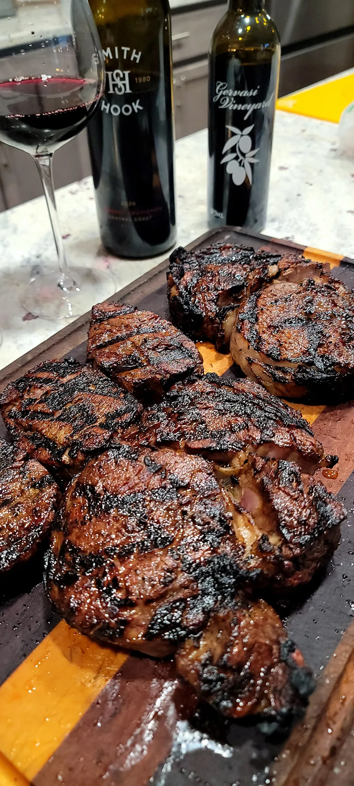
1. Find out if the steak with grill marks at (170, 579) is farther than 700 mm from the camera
no
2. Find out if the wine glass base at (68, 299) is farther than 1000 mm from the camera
no
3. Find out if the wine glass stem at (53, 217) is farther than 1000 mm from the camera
no
